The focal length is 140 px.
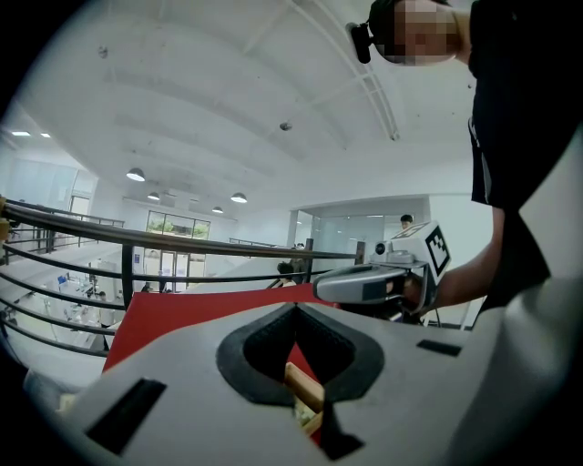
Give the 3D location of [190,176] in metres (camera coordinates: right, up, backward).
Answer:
(-3.997, 2.229, -4.455)

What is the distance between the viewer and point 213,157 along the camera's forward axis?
373.9 cm

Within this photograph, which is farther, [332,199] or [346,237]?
[346,237]

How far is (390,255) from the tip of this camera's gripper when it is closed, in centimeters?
14.3

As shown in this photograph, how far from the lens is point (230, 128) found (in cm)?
276.9

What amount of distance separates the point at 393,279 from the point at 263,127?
3.736m

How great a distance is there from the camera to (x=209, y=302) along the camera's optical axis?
562 mm

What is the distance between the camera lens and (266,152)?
12.120ft

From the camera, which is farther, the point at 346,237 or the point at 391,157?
the point at 346,237

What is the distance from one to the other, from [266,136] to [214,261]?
6.143m

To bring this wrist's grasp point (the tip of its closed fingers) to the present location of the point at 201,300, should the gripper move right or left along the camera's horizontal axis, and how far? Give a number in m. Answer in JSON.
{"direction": "left", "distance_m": 0.449}

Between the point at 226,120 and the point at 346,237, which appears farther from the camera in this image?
the point at 346,237

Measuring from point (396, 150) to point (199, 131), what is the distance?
15.528ft

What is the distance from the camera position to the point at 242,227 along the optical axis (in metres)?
6.633

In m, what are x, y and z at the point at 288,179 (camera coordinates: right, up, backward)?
(-0.146, 1.786, -4.445)

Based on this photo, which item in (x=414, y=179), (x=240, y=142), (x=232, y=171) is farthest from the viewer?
(x=232, y=171)

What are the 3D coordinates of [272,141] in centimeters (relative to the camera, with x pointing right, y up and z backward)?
(-52.4, 241.5, -322.4)

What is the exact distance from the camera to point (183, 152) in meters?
3.331

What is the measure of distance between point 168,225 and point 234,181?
12.414ft

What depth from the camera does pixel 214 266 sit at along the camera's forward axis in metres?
6.342

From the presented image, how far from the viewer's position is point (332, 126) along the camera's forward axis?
98.14 inches

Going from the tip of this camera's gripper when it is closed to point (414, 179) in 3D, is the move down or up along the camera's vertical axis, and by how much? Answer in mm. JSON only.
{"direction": "up", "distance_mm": 1038}

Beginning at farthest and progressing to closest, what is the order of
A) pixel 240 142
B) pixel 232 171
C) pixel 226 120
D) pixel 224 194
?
pixel 224 194
pixel 232 171
pixel 240 142
pixel 226 120

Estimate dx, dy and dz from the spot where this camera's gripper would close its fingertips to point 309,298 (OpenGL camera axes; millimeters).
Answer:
(98, -371, -714)

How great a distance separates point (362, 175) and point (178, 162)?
18.936 feet

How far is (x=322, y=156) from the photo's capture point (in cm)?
352.1

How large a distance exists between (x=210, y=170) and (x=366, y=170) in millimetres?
5054
